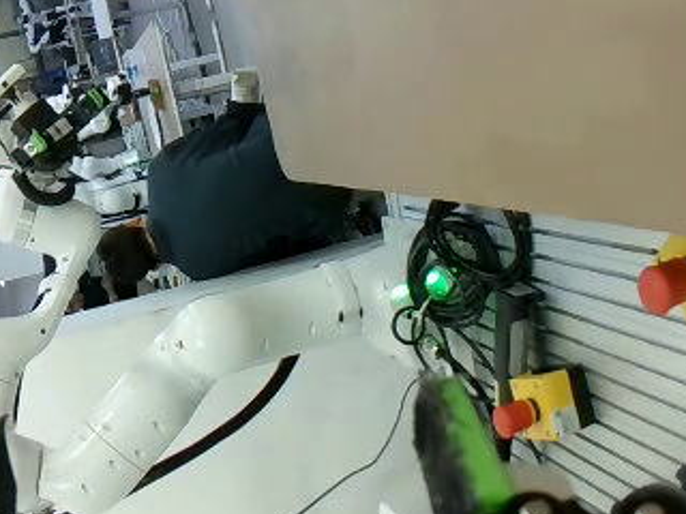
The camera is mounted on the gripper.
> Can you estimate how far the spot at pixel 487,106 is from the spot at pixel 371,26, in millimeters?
211 millimeters
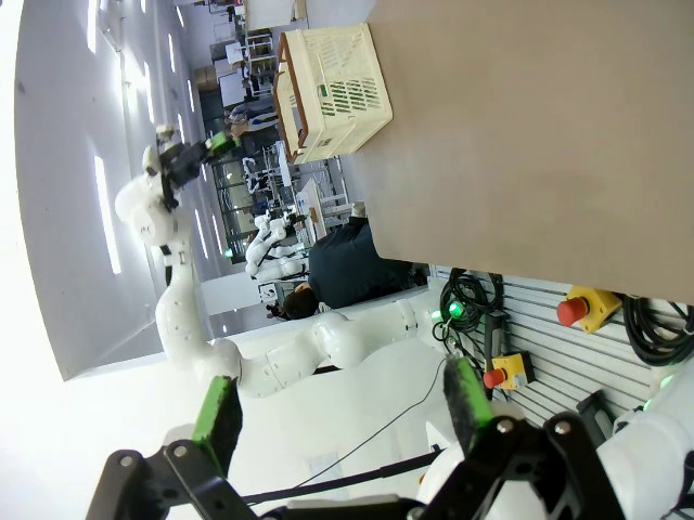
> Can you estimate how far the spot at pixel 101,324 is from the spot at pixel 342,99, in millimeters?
2799 millimeters
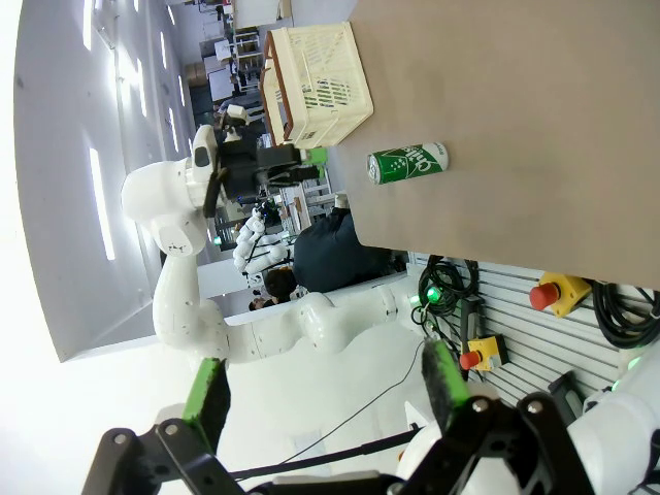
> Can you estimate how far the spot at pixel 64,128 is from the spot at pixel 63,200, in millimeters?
672 millimeters
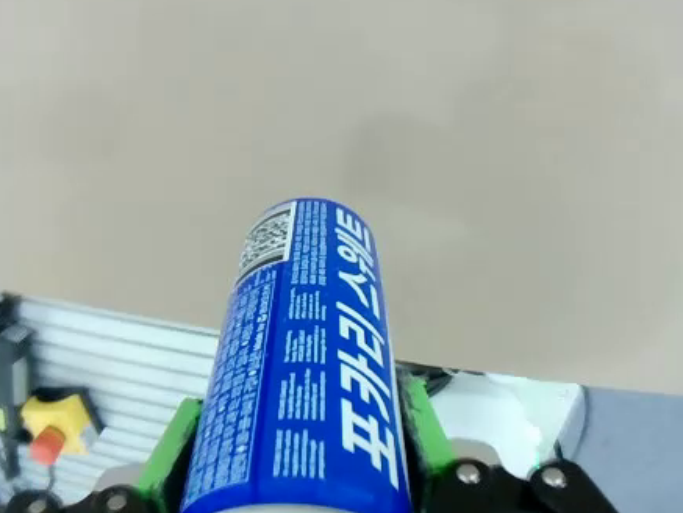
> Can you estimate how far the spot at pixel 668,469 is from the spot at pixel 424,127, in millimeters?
2018 millimeters
